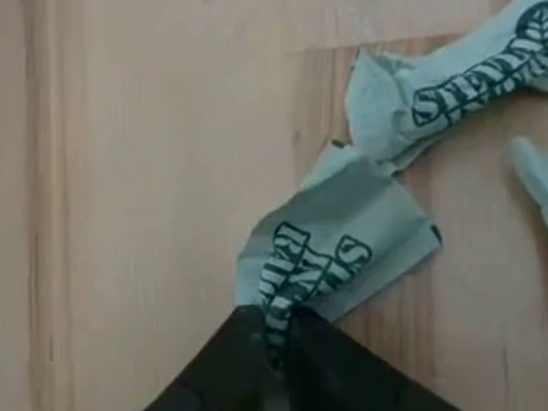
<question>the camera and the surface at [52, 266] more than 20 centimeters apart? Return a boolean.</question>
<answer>false</answer>
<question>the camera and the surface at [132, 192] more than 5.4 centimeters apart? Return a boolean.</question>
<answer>true</answer>
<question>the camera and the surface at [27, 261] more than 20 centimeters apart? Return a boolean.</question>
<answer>false</answer>
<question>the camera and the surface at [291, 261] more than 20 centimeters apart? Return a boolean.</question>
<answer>false</answer>
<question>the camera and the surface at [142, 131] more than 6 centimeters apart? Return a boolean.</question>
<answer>true</answer>
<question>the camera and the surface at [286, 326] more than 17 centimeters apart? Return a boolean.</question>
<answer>false</answer>
